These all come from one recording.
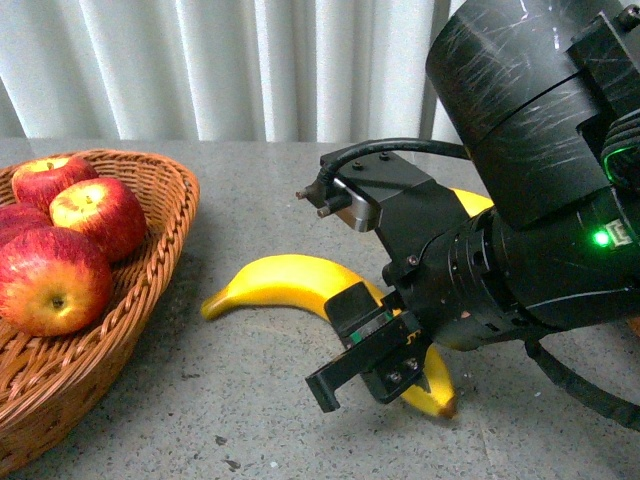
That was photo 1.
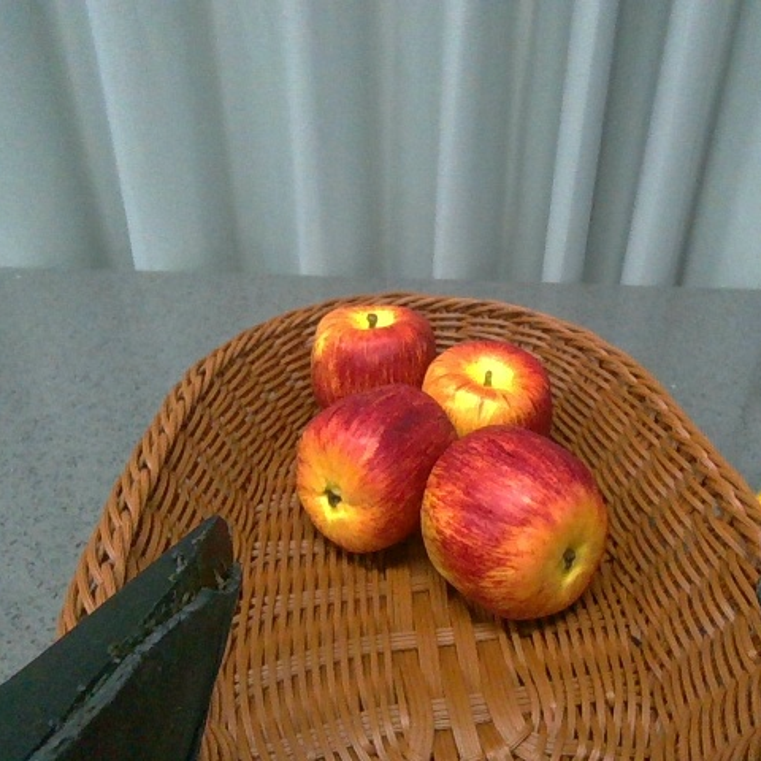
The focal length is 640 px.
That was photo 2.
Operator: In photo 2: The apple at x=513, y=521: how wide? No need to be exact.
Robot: 0.07 m
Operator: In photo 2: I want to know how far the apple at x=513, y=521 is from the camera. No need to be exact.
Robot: 0.22 m
